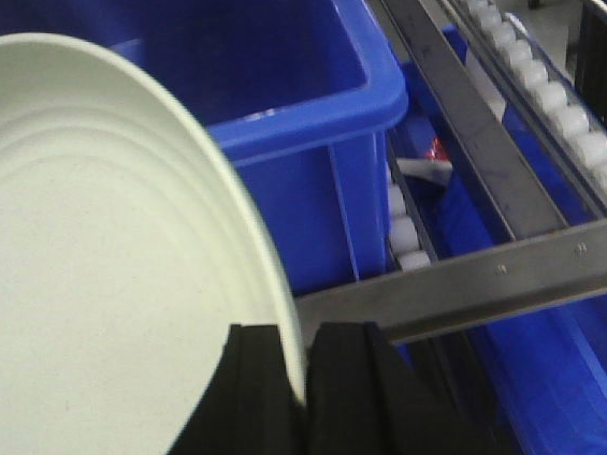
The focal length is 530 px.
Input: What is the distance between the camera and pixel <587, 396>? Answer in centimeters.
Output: 55 cm.
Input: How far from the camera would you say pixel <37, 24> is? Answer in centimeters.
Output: Close to 63 cm.
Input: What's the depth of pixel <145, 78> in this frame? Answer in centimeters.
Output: About 12 cm.
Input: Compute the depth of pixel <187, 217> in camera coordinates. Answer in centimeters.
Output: Maybe 15 cm.
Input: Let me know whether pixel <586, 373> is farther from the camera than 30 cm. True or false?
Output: true
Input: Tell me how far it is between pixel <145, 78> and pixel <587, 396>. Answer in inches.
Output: Around 23 in, point to point.
